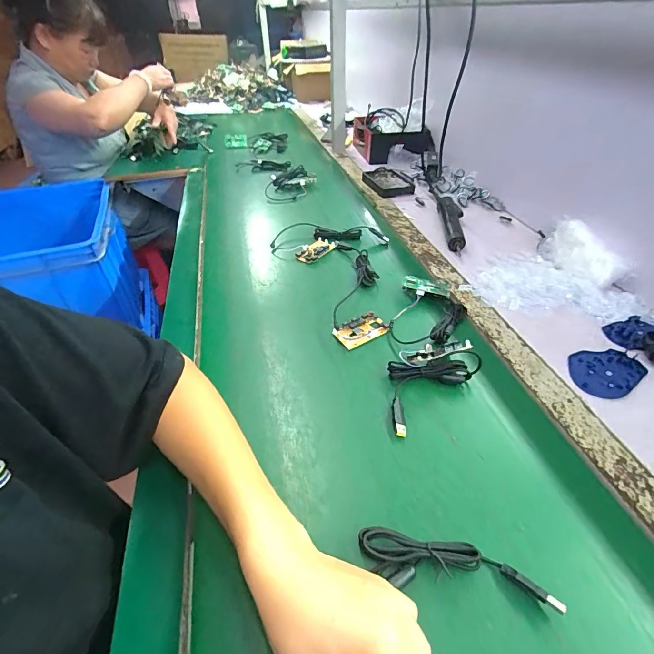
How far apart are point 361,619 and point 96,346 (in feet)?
0.906

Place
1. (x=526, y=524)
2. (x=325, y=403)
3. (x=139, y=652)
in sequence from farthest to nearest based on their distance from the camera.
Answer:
(x=325, y=403) > (x=526, y=524) > (x=139, y=652)

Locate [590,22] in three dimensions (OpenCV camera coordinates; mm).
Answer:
(502, -580, 692)

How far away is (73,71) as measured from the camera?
3.924 feet

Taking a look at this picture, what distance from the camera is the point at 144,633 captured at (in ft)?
0.943

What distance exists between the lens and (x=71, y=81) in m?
1.219

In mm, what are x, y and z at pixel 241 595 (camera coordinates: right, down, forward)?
(-72, 225, 305)

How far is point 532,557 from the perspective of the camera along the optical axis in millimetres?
318

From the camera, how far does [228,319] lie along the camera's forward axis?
605 millimetres

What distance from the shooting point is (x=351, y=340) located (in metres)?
0.518

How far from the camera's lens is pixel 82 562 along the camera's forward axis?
0.895ft

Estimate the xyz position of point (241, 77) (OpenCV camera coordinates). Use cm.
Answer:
(-51.3, -148.7, 216.8)

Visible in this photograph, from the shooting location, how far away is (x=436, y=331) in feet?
1.692

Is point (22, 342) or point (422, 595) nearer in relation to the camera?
point (22, 342)

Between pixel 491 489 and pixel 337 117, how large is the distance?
1.328 metres

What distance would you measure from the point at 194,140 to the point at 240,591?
157.2 cm

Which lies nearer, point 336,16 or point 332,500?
point 332,500

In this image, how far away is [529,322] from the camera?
56.8 cm

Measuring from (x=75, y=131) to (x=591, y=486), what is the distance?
4.701 ft

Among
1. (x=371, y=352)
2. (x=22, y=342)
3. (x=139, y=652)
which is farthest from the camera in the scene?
(x=371, y=352)

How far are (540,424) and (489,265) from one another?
1.139 feet

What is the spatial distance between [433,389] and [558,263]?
419mm
